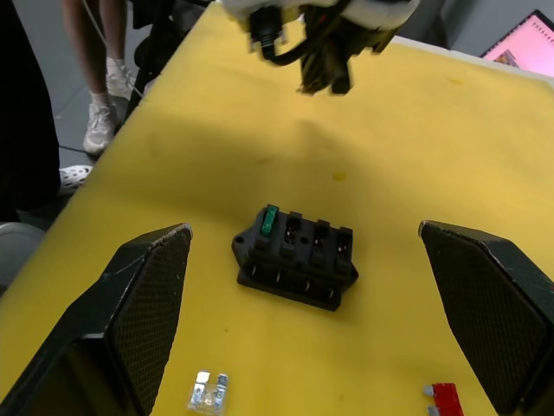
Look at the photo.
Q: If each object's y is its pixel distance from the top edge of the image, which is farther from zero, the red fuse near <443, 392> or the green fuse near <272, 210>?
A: The red fuse.
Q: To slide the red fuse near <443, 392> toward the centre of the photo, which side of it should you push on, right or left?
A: Right.
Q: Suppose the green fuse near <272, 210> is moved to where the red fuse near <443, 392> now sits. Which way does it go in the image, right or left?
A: Right.
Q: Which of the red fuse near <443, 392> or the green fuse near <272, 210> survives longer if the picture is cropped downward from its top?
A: The red fuse.
